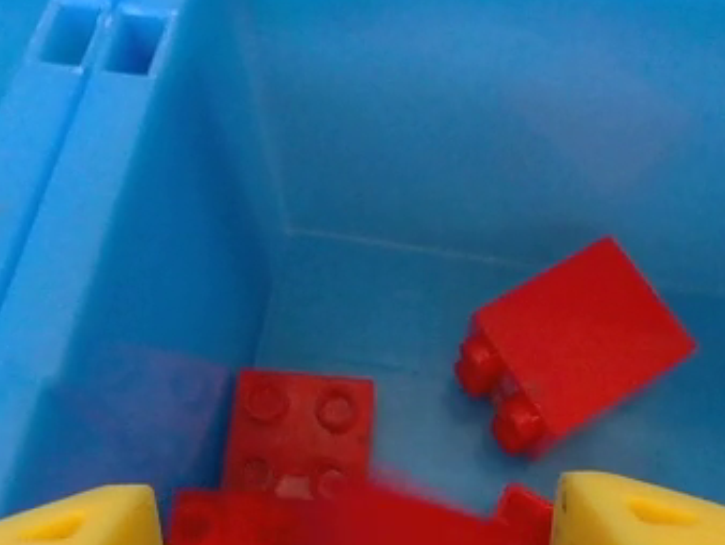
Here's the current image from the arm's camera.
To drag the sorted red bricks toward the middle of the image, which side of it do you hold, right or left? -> left
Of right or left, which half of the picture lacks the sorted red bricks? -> left
